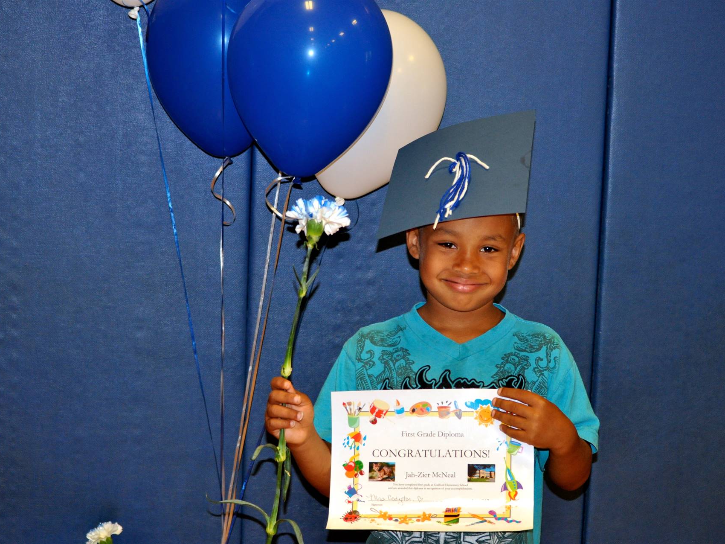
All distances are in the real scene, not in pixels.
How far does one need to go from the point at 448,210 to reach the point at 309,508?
910 millimetres

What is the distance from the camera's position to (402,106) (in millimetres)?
1366

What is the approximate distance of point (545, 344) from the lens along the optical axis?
136 cm

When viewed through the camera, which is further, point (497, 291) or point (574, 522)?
point (574, 522)

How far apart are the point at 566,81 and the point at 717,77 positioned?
396mm

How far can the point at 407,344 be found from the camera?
138 centimetres

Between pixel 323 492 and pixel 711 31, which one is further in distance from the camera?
pixel 711 31

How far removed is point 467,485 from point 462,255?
16.9 inches

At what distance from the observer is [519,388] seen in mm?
1324

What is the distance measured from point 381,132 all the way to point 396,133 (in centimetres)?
3

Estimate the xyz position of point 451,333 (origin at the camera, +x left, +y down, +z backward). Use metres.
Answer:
(-0.18, 0.12, -1.37)

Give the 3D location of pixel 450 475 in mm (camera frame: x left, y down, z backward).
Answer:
(-162, 376, -1244)

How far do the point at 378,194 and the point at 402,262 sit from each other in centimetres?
18

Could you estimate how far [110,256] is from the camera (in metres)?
1.61

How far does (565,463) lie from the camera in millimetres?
1282

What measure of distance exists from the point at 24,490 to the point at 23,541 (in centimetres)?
13

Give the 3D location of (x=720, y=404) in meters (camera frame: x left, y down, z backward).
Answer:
(-0.95, 0.35, -1.77)

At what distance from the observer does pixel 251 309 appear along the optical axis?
1644mm

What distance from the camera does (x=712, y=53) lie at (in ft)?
5.53

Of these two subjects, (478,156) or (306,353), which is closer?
(478,156)

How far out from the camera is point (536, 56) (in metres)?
1.65
